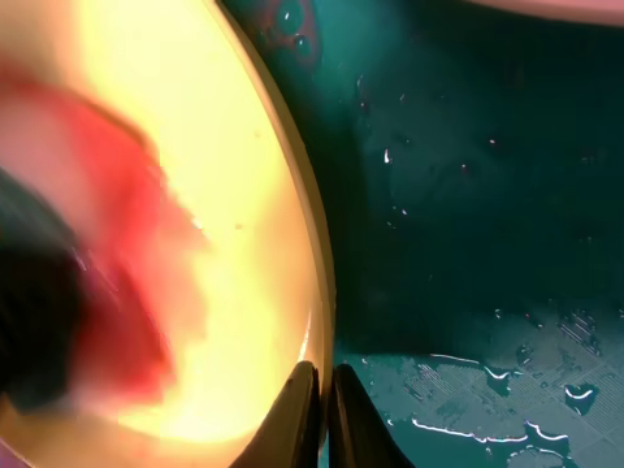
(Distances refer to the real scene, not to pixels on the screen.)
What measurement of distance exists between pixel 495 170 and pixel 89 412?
0.147 metres

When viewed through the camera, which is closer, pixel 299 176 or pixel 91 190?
pixel 299 176

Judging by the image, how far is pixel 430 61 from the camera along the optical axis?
7.8cm

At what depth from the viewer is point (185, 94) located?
0.098 m

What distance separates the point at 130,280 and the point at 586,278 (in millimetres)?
116

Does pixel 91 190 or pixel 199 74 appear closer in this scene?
pixel 199 74

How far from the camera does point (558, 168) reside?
7.4 cm

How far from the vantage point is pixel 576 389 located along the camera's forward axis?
0.280 ft

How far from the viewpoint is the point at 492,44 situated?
7.3 cm

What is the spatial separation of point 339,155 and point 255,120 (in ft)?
0.068

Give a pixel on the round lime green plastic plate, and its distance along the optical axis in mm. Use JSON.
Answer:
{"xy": [229, 222], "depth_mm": 106}

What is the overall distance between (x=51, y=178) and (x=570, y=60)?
5.03 inches

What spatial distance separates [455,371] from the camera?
0.314 feet

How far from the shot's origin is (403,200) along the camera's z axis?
0.088 meters

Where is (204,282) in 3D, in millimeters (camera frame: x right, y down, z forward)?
(-29, 13, 116)

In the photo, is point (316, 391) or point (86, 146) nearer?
point (316, 391)

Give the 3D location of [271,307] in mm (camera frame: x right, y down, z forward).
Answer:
(-10, 19, 109)

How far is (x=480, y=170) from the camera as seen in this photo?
0.080 metres
